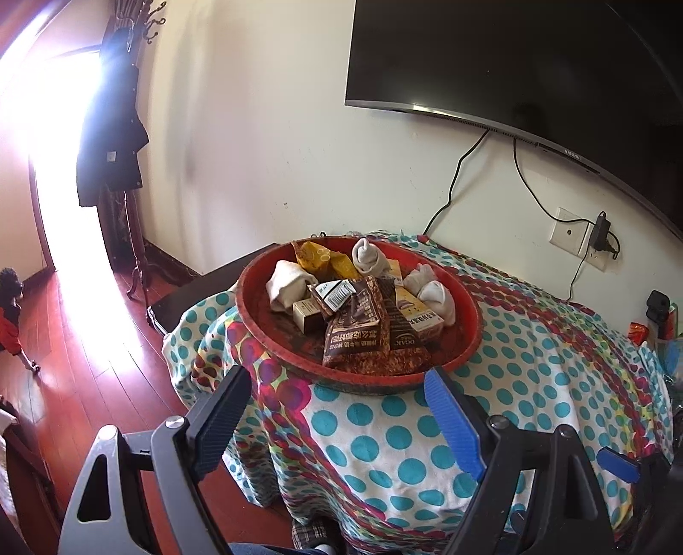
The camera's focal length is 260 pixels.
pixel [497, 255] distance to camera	0.525 metres
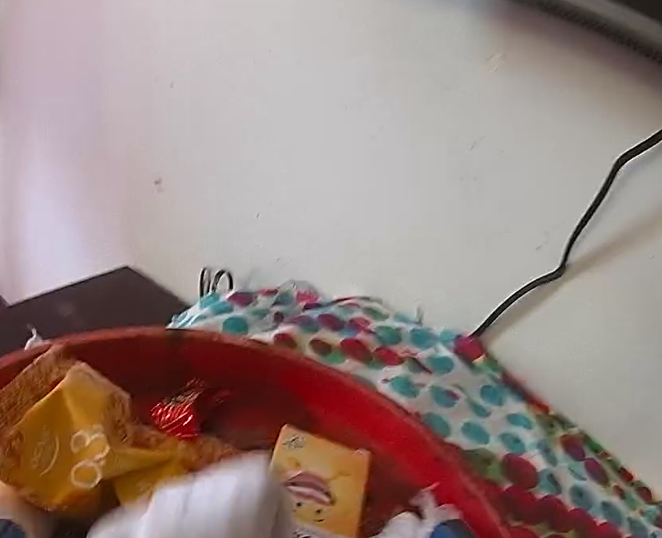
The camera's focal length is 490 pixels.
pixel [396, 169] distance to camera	0.454 metres
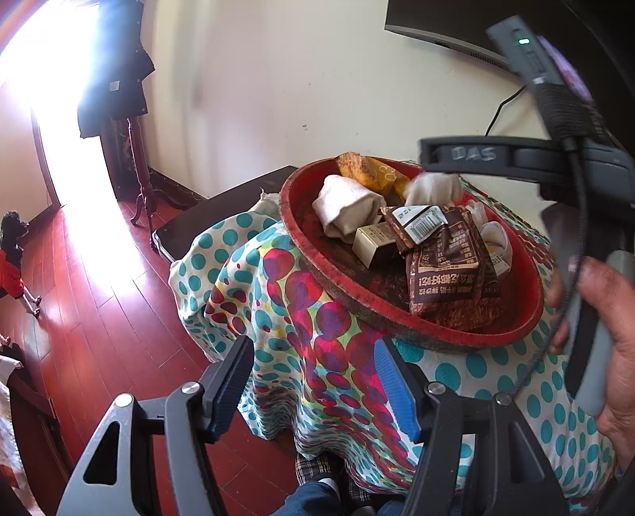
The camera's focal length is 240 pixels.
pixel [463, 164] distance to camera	0.101 metres
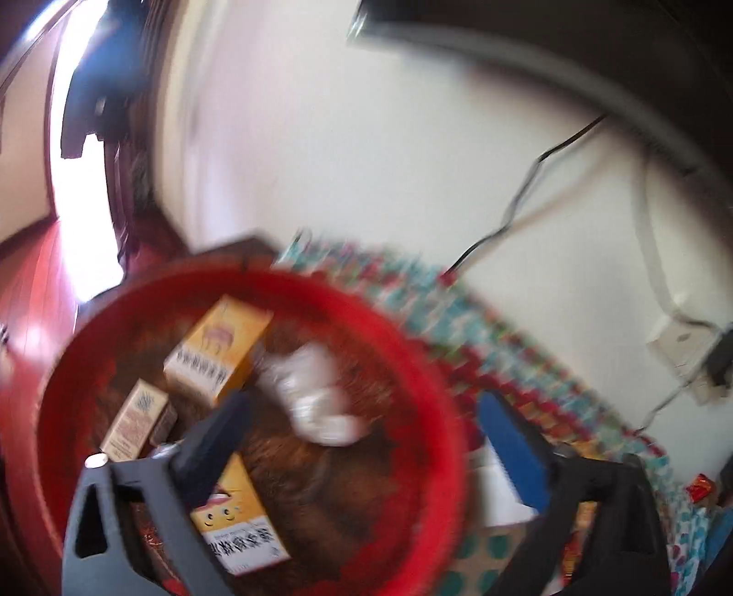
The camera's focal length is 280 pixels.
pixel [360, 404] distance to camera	0.214 metres
